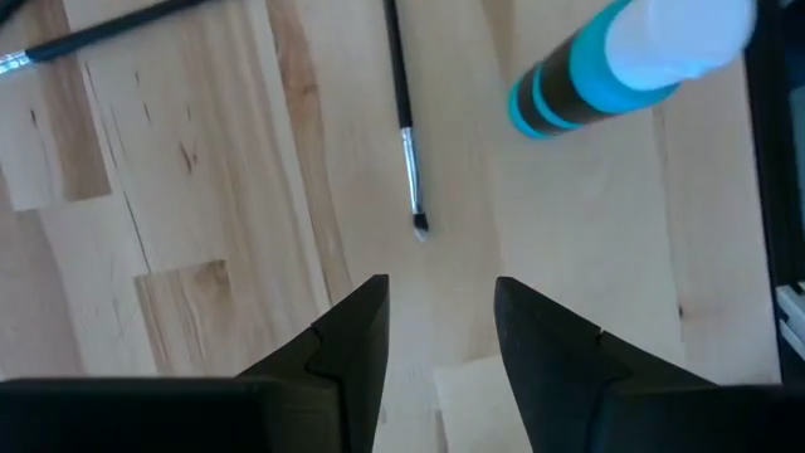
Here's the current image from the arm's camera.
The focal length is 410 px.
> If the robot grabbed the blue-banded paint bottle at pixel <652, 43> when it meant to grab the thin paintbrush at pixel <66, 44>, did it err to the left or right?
Right
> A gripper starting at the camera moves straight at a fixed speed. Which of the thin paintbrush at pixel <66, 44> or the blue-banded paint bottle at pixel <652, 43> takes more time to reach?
The thin paintbrush
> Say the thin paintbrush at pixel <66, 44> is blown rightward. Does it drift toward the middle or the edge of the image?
The middle
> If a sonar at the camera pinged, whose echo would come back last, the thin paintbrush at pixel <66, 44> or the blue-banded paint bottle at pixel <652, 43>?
The thin paintbrush
